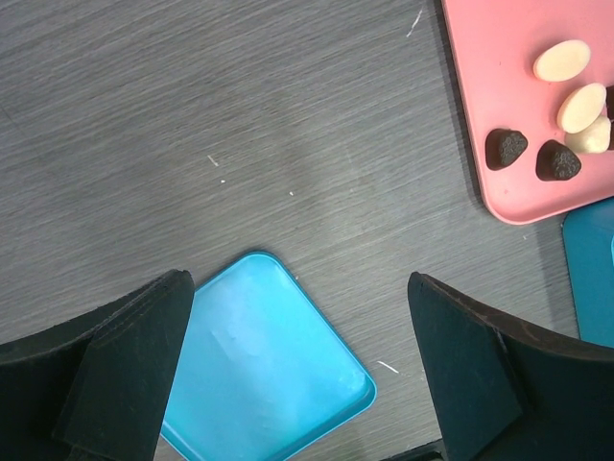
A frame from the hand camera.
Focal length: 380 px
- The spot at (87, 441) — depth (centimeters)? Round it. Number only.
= 8
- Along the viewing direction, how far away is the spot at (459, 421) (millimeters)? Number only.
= 102
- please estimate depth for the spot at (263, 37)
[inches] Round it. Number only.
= 11
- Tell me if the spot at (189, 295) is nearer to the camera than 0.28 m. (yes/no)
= Yes
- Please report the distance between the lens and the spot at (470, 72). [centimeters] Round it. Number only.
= 29
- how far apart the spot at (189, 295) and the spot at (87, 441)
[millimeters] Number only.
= 72
